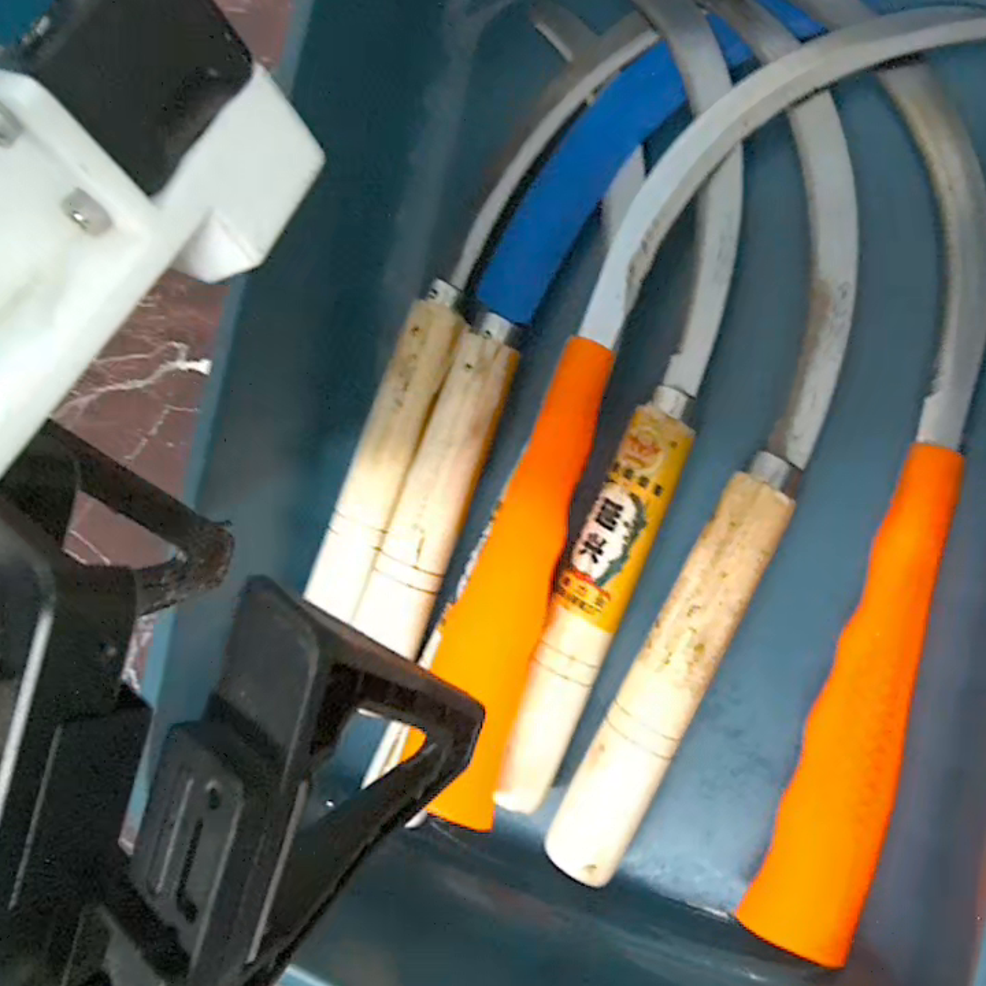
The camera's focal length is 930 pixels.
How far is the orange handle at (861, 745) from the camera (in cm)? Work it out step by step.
Actual size ~ 14.1 cm
Endpoints: (786, 948), (963, 472)
Size in pixels = sqrt((963 - 786)**2 + (948 - 472)**2) = 508 px
Distance from the camera = focal length * actual size / size in pixels = 930 * 14.1 / 508 = 25.8 cm
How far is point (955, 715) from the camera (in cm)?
26.5
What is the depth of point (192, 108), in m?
0.150
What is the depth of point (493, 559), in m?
0.289
